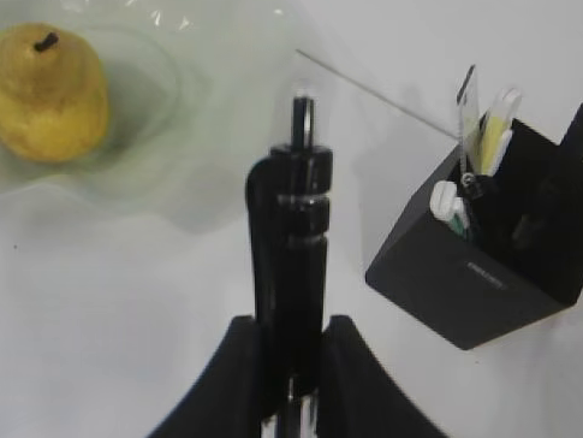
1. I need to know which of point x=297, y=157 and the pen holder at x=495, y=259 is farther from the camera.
The pen holder at x=495, y=259.
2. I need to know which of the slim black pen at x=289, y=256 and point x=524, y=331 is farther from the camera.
Point x=524, y=331.
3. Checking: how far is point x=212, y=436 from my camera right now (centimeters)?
Roughly 7.6cm.
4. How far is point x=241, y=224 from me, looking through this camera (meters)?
Roughly 0.353m.
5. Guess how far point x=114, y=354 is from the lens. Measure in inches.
Roughly 12.3in.
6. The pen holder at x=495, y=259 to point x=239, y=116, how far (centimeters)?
Roughly 18.2cm.
